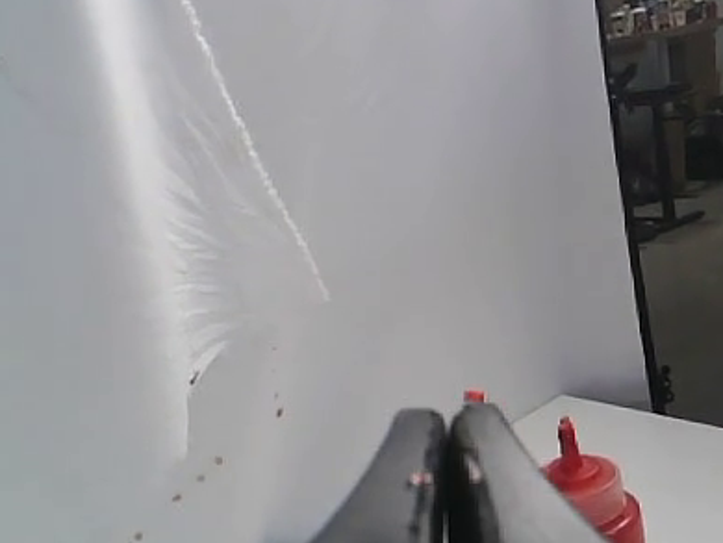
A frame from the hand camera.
| less depth (the spot at <647, 106> vs the spot at <384, 62>) | spot at <384, 62> |
| distance camera to the spot at <553, 501> (centimeters) | 9 |
| 3D dist the spot at <553, 501> to the spot at <338, 375> (centimeters) | 78 |
